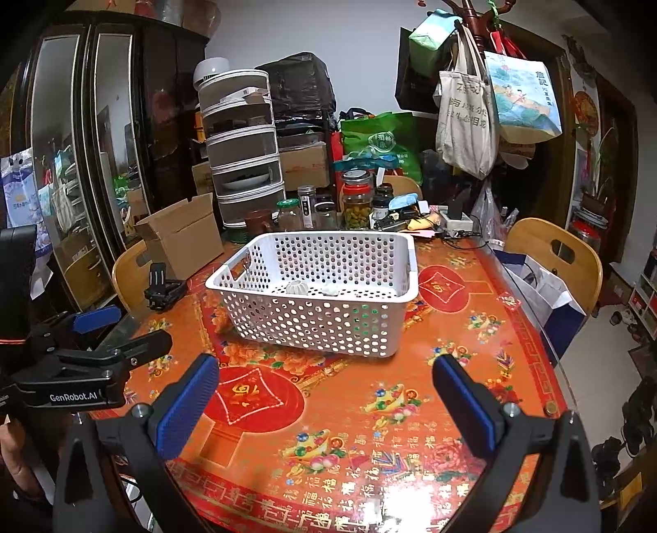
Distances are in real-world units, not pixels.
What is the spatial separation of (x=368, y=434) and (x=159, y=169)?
4.286 feet

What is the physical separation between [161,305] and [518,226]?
3.422 ft

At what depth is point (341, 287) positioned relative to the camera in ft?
1.68

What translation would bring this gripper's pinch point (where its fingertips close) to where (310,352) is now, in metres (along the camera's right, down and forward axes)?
(-0.026, 0.076, 0.259)

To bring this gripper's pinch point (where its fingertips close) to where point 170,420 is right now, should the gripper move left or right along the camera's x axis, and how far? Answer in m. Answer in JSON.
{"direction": "left", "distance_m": 0.054}

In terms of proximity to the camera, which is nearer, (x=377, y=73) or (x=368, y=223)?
(x=368, y=223)

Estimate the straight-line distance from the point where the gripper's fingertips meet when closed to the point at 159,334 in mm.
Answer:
117

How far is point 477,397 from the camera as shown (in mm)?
72

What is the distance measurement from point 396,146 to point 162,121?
116.3 cm

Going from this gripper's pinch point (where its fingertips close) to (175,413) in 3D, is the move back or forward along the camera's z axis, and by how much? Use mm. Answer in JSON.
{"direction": "back", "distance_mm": 61}

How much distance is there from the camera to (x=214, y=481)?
21.0 centimetres

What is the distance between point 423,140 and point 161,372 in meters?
1.41

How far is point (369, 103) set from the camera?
46.70 inches

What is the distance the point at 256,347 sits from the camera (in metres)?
0.41

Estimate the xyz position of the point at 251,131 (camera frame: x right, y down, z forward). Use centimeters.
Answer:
(-22.3, -44.8, 63.5)

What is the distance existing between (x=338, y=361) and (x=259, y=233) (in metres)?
0.47

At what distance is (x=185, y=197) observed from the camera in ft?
3.85

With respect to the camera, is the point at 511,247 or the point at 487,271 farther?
the point at 511,247

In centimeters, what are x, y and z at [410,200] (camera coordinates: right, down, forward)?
(26.1, -25.0, 71.7)

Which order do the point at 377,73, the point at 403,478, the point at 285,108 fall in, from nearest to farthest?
the point at 403,478 → the point at 285,108 → the point at 377,73

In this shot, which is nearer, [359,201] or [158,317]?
[158,317]

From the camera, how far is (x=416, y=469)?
21.0 cm

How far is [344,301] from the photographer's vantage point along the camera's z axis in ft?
0.96

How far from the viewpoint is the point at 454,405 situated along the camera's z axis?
0.08 metres

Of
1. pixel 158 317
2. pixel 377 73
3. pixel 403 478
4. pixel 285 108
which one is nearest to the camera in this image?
pixel 403 478

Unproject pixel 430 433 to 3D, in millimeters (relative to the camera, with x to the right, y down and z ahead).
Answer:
(126, 184, 245)

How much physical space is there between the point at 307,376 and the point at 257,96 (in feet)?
2.48
